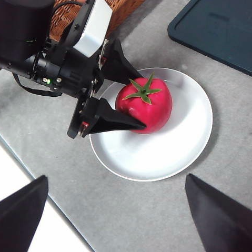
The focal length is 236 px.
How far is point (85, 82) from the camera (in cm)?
27.5
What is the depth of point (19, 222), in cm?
9.3
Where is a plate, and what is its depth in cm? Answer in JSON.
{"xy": [176, 147], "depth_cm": 33.7}
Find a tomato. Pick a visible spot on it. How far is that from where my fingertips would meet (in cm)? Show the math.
Where the fingertips would meet: pixel (118, 181), depth: about 12.3 cm
Tomato: pixel (145, 105), depth: about 30.3 cm
Ahead = object depth - fingertip depth = 30.3 - 12.3 = 18.0 cm
Right of the fingertips: about 3.6 cm
Down from the fingertips: about -5.5 cm
Straight-line distance = sqrt(ahead^2 + right^2 + down^2) = sqrt(18.0^2 + 3.6^2 + (-5.5)^2) = 19.2 cm
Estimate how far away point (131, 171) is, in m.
0.342
